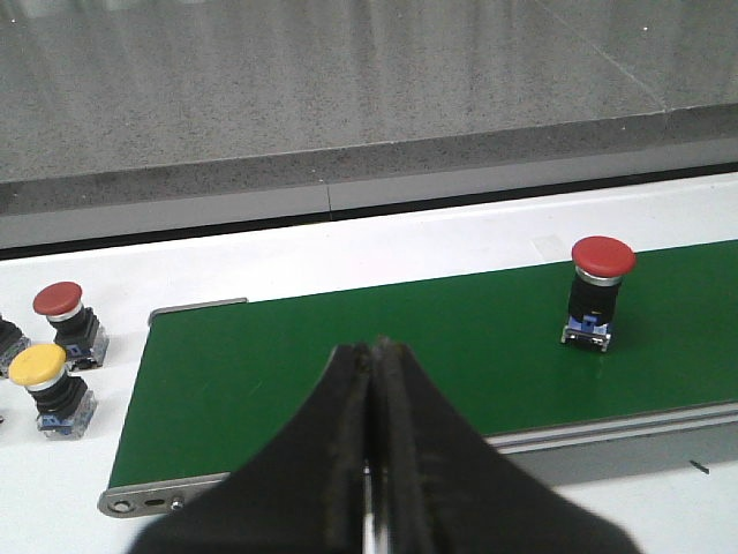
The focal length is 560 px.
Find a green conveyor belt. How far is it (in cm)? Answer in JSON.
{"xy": [226, 372], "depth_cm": 40.7}
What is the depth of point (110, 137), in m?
0.648
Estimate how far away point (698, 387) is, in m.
0.367
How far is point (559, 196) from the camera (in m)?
0.673
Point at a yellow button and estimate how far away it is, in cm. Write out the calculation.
Pixel: (39, 362)
Edges: (10, 365), (62, 365)
Size in the image = 62 - 10 = 52 px
Real size ≈ 3.6 cm
Depth = focal length · real size / size in the image = 560 · 3.6 / 52 = 38.8 cm
